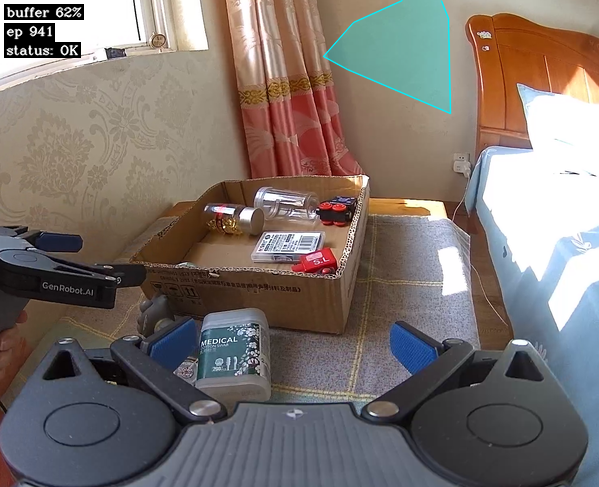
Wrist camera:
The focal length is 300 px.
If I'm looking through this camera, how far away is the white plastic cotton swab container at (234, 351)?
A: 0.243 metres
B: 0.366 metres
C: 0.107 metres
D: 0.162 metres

A

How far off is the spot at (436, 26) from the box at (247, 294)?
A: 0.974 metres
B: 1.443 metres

B

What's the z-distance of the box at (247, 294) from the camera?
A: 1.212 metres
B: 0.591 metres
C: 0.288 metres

C

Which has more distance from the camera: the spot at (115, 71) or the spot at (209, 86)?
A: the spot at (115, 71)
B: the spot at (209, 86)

B

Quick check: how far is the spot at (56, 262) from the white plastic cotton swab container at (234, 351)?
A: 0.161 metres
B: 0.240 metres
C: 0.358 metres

A

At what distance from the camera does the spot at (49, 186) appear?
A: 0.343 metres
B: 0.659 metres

A

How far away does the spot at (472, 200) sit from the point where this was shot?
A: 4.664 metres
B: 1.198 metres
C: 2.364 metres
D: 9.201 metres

B

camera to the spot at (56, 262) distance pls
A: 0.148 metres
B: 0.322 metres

A

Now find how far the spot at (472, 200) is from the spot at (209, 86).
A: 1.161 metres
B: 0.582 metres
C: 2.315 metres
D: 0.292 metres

A

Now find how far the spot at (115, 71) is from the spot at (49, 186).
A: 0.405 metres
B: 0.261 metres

B

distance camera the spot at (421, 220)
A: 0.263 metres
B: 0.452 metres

B

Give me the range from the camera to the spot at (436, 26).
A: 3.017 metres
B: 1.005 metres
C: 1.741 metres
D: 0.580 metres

B

